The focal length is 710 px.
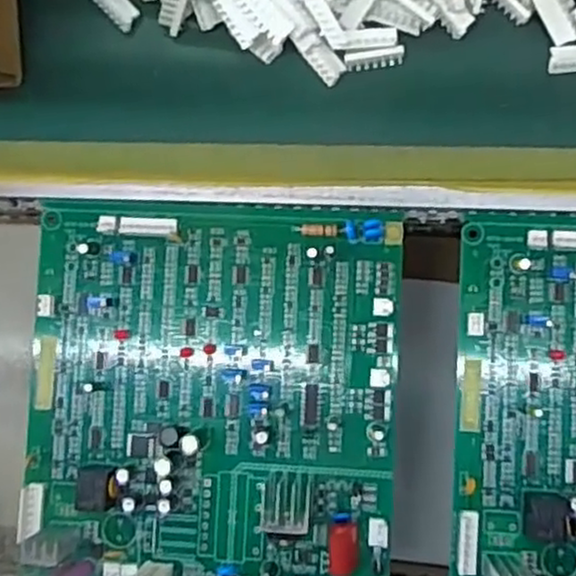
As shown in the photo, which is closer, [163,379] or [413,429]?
[163,379]

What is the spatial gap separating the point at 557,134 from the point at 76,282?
0.245 metres

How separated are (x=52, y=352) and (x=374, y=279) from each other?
0.163m

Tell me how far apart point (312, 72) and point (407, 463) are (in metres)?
0.232

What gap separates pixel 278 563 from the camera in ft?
1.099

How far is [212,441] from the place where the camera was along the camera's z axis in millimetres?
341

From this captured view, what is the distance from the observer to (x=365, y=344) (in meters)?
0.336

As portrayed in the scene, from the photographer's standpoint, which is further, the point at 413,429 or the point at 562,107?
the point at 413,429

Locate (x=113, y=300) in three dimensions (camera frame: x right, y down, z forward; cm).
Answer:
(-8.6, 0.6, 34.8)

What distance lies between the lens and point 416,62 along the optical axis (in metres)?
0.338

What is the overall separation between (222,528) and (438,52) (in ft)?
0.819

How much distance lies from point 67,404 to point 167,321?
65mm

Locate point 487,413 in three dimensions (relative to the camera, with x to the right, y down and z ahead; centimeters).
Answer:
(9.3, 5.9, 33.0)

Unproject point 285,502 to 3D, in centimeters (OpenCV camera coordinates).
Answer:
(-0.1, 10.2, 33.5)

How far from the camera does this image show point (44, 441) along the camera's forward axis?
347 millimetres

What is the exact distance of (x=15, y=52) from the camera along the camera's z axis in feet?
1.116

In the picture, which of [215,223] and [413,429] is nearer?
[215,223]

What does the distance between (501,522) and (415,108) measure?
20.1 centimetres

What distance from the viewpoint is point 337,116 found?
350mm

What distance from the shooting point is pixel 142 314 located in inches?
13.66

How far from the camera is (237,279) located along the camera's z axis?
34.3cm
